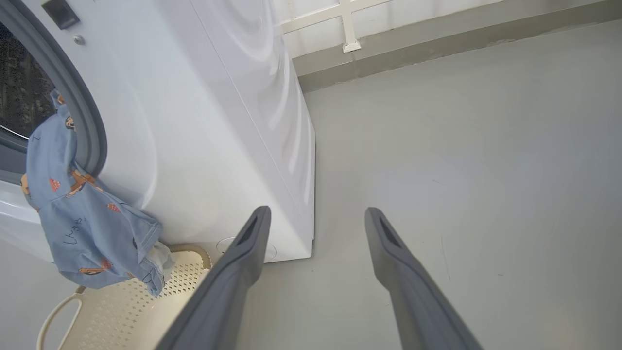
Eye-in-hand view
How far does the point at (x=546, y=135) sit from the low grey kerb near (x=437, y=49)? Use mm. Answer in JSON.
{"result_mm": 457}
Length of the straight line joining the point at (x=299, y=254) and the point at (x=344, y=315)? Use mm. Answer in JSON.
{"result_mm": 116}
For the point at (x=344, y=315) and the low grey kerb near (x=437, y=49), whose distance to the camera is larger? Answer in JSON.
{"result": "low grey kerb near (x=437, y=49)"}
What is the depth value of the point at (x=306, y=232)? Use mm. Answer in JSON.
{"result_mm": 409}
What's the range from the camera to the point at (x=546, y=135)? Use mm. Answer in JSON.
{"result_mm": 455}
Depth of the point at (x=279, y=179) from the viewer? Use mm. Answer in JSON.
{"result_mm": 334}
Calculate the distance from the point at (x=297, y=18) to the point at (x=306, y=232). Use mm. Answer in JSON.
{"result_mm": 732}
